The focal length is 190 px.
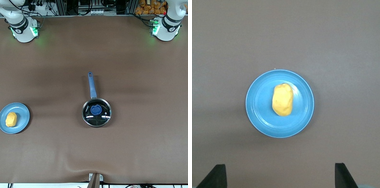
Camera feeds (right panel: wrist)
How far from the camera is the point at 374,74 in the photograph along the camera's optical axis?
534 mm

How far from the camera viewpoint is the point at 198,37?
1.858 feet

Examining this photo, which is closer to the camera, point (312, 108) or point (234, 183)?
point (312, 108)

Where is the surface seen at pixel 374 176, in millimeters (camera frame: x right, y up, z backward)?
(270, -252, -543)

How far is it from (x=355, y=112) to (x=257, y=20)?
40.0cm

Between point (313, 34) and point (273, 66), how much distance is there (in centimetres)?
15.0

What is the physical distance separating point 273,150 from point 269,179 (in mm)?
92

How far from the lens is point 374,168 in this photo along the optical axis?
0.543 meters

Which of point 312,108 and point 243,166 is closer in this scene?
point 312,108

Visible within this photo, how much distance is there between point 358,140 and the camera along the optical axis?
0.544 m

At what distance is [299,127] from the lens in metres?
0.538

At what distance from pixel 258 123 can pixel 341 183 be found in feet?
1.440

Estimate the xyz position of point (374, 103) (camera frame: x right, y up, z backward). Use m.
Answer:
(0.263, -0.028, -0.537)

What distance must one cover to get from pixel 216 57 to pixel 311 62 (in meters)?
0.283

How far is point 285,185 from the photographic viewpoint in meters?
0.564

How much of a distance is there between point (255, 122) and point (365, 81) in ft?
1.128

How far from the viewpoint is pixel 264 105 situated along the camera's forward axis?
1.811 ft

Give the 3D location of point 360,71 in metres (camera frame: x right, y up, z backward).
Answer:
(0.220, 0.067, -0.536)

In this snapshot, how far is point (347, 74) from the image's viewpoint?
53.9 cm

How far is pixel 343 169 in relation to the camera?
130 mm
